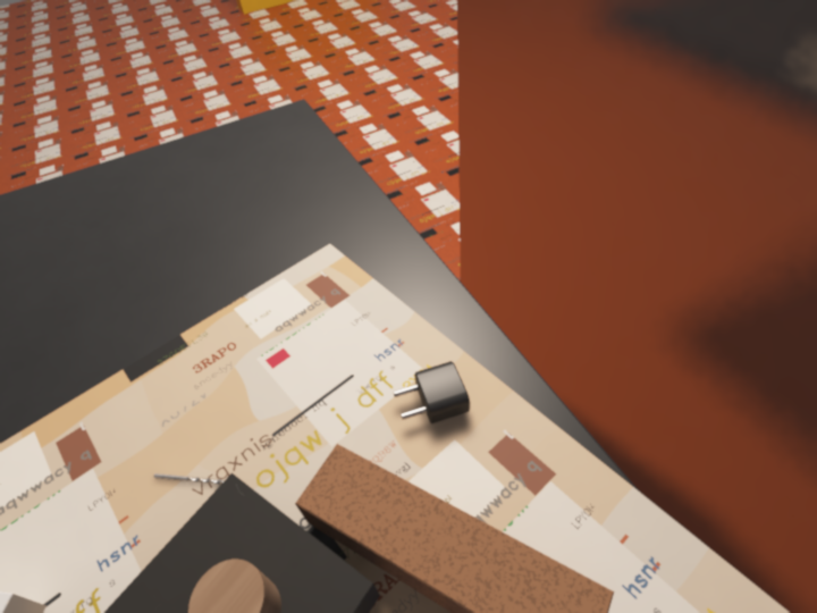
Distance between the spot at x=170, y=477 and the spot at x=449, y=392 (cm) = 19.8
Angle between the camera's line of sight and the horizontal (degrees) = 48
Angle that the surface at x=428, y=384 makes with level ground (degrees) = 1
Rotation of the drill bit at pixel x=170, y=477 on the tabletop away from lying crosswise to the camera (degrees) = 7
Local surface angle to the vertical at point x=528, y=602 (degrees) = 90
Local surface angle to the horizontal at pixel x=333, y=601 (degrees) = 0
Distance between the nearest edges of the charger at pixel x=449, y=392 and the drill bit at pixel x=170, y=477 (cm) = 12.1
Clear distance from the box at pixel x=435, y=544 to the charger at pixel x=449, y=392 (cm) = 4.3
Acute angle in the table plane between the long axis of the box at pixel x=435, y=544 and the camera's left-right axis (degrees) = 30
